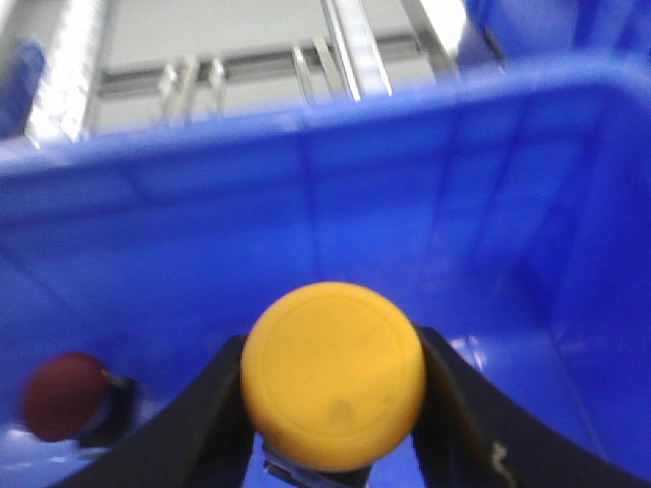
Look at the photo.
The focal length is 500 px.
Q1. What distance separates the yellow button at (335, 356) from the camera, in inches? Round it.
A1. 4 inches

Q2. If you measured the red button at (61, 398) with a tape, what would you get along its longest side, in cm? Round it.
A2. 6 centimeters

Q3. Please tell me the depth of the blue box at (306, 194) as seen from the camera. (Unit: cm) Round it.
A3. 23 centimeters

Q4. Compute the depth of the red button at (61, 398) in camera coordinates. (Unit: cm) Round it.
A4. 23 centimeters

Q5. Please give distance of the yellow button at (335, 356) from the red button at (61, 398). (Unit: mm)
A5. 177 millimeters

